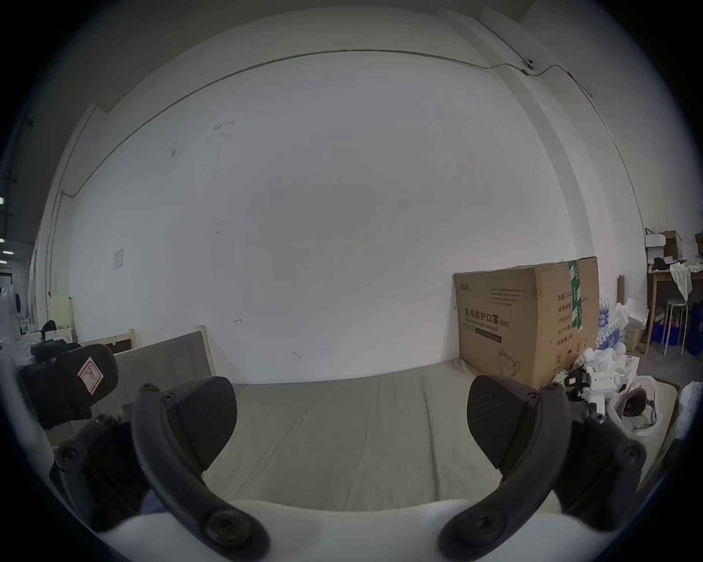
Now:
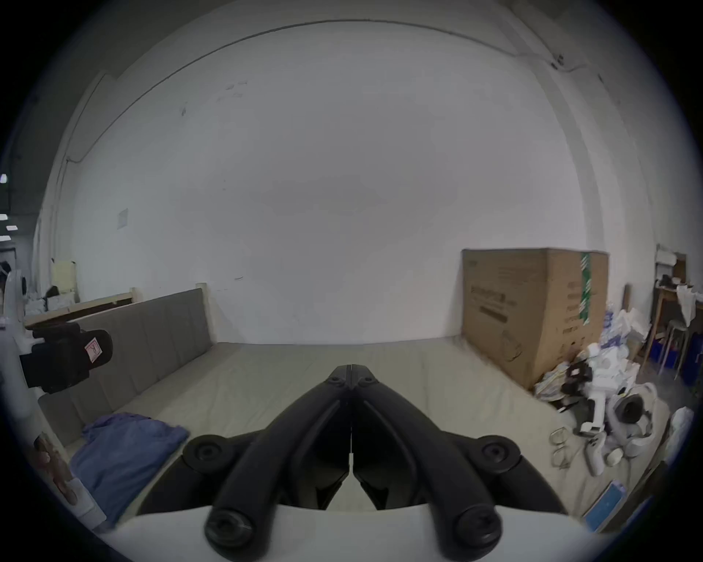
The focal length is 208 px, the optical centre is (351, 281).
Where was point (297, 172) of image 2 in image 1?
[287, 214]
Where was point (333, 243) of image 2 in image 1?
[327, 282]
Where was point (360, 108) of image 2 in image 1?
[343, 145]
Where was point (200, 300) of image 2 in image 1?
[200, 344]
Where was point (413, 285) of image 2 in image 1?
[408, 315]
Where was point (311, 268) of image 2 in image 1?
[308, 307]
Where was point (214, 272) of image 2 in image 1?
[212, 314]
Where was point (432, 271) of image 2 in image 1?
[425, 299]
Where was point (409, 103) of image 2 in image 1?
[389, 136]
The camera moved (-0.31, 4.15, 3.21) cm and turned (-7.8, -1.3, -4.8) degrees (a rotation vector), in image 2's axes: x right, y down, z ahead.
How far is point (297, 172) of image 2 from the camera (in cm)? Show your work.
Same point in image 1: (287, 214)
Lens distortion: too large to triangulate
Depth ≈ 100.2 cm
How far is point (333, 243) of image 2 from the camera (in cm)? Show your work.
Same point in image 1: (327, 282)
Lens distortion: small
With the camera's turn undone = (327, 282) rotated by (7.8, 1.3, 4.8) degrees = (333, 252)
Parallax in y = 252 - 243 = 9 px, too small to triangulate
Depth ≈ 104.6 cm
